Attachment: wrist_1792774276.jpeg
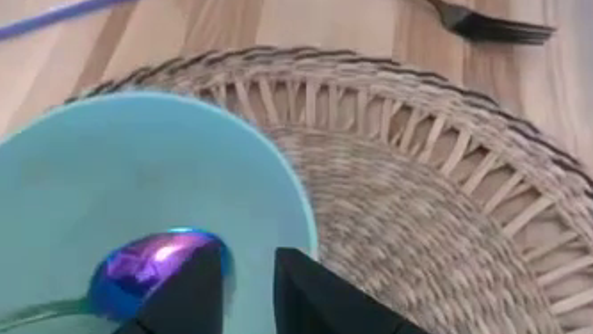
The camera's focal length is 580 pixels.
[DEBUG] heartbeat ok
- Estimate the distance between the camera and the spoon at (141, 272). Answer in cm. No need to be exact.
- 24 centimeters
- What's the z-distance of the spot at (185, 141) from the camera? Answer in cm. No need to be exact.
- 26 centimeters
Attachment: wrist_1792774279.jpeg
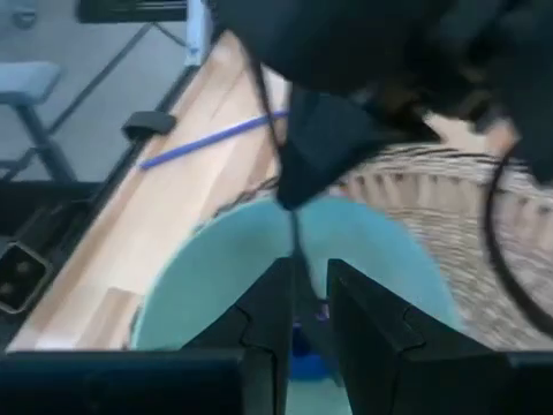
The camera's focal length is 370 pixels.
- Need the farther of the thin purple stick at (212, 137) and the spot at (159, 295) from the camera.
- the thin purple stick at (212, 137)
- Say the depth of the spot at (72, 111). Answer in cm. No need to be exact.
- 186 centimeters
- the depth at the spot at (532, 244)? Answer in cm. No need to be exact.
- 25 centimeters
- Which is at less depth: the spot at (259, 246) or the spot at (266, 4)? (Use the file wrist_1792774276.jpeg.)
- the spot at (259, 246)
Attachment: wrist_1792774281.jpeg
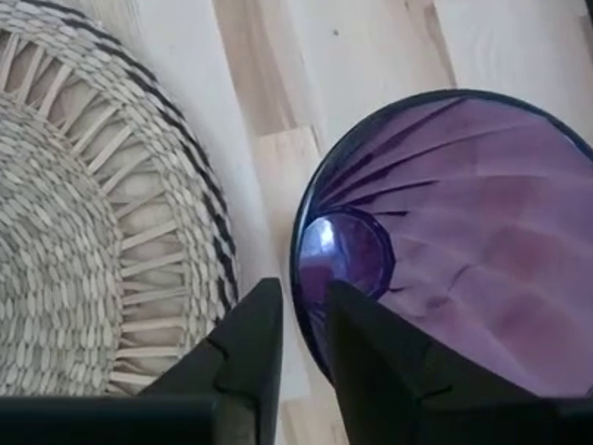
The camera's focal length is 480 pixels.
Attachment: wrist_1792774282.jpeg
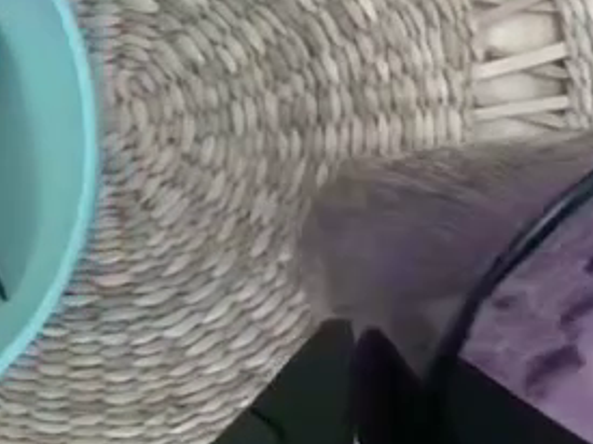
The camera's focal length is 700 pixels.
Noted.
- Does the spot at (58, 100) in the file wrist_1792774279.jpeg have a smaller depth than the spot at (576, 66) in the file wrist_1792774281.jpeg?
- nope
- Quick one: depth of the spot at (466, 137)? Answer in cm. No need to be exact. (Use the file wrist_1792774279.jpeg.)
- 32 centimeters
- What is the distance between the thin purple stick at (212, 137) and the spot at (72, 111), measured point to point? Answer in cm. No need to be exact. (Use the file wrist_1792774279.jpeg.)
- 182 centimeters
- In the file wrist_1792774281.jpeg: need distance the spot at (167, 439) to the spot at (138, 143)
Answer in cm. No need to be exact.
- 25 centimeters
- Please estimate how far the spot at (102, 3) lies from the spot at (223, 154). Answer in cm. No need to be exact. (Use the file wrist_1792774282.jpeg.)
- 6 centimeters
